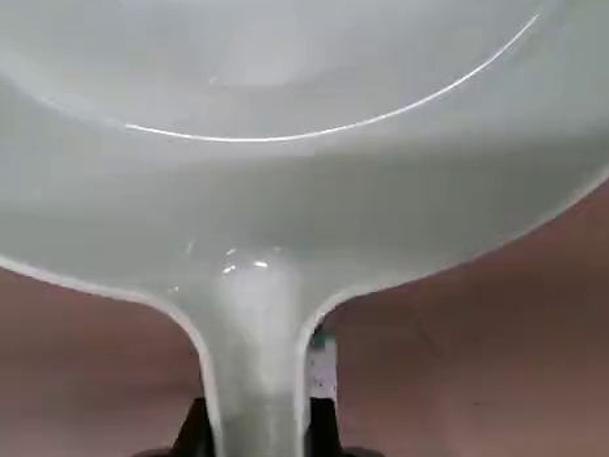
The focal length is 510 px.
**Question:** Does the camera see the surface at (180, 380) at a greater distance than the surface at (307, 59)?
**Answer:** yes

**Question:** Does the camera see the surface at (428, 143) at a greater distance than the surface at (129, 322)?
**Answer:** no

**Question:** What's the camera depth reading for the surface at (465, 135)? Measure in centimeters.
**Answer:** 15.1

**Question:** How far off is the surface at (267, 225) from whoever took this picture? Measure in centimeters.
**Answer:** 15.4

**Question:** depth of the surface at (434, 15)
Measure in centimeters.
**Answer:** 15.9

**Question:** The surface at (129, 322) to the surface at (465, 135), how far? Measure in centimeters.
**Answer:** 16.3

